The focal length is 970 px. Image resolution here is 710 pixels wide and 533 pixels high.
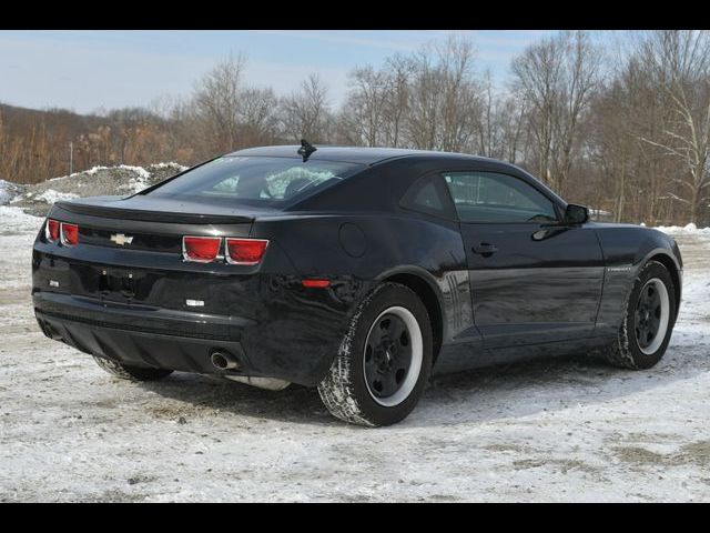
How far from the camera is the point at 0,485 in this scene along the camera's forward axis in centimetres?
373

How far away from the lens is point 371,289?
480 centimetres

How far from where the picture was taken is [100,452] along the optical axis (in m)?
4.27

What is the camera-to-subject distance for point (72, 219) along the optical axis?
4984 millimetres

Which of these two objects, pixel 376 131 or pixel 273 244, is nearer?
pixel 273 244

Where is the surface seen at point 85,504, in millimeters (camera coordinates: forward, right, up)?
(3510, -976, -864)

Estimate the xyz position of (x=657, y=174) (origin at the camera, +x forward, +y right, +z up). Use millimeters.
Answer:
(57969, 18123, 5487)

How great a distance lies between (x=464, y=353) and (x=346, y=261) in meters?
1.12

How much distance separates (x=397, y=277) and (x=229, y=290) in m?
1.01

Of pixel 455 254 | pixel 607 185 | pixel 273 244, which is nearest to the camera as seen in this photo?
pixel 273 244

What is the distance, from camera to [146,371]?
5801mm

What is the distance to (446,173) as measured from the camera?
18.4 feet

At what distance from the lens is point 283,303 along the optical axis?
4484 millimetres

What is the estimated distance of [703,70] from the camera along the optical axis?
179 feet

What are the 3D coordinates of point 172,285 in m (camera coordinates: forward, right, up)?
(4.51, -0.85, -0.09)

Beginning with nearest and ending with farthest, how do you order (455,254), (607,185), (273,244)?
(273,244) < (455,254) < (607,185)

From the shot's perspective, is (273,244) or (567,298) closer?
(273,244)

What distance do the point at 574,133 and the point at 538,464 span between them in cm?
7080

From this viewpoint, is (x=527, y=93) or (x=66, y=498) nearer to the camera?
(x=66, y=498)

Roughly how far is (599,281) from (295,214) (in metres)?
2.57

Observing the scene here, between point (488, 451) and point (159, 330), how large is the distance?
1.64 metres

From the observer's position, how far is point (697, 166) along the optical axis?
5312cm

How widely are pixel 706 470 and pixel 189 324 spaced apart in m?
2.40
